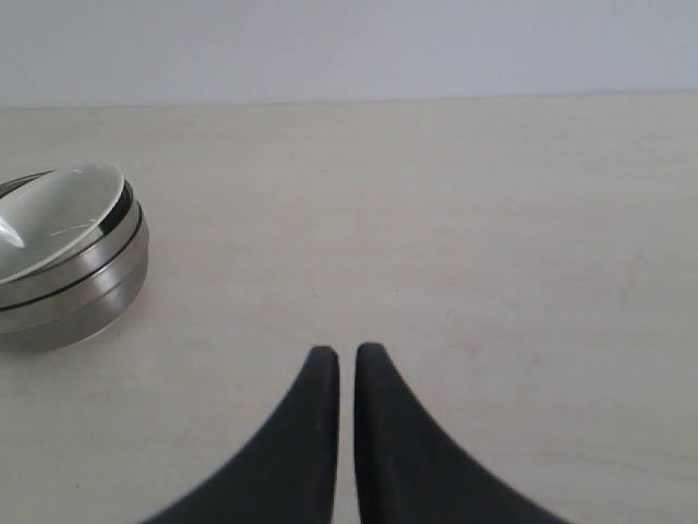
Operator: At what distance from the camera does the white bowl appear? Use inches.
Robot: The white bowl sits about 16.1 in away.
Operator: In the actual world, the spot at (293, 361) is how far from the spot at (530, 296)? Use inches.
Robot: 6.6 in
